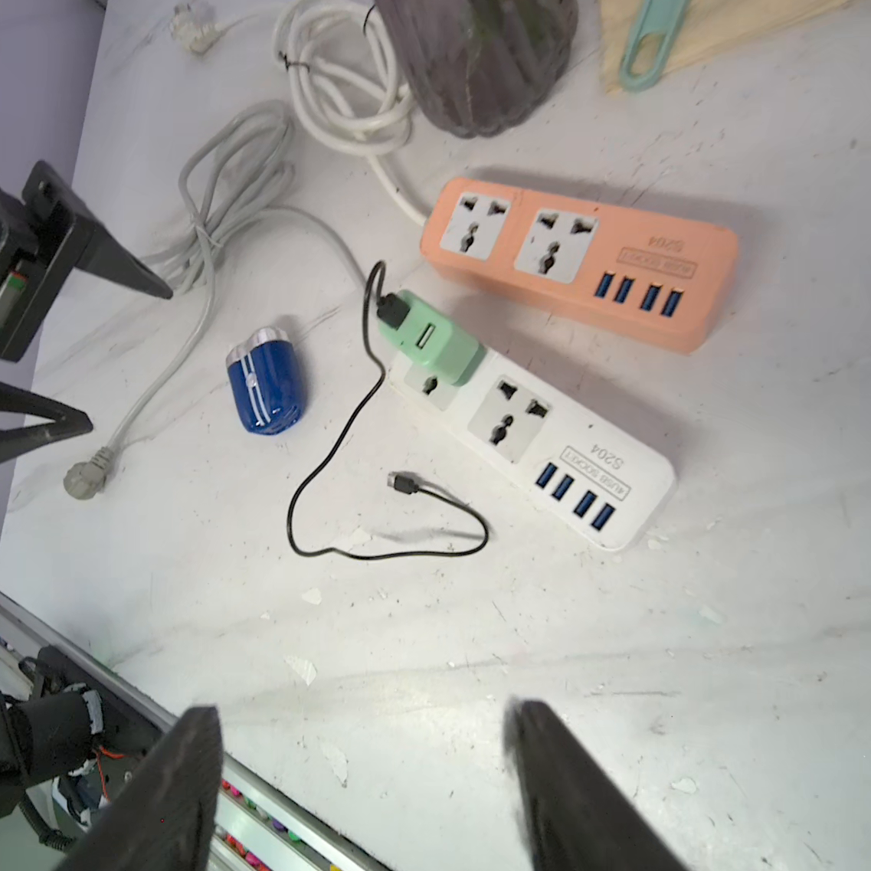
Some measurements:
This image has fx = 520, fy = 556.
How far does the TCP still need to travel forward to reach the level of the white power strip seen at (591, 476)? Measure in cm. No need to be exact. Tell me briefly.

About 15 cm, forward only.

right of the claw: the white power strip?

Yes

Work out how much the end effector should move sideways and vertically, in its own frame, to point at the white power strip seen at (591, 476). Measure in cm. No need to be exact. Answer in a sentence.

Shift 11 cm right and 4 cm down.

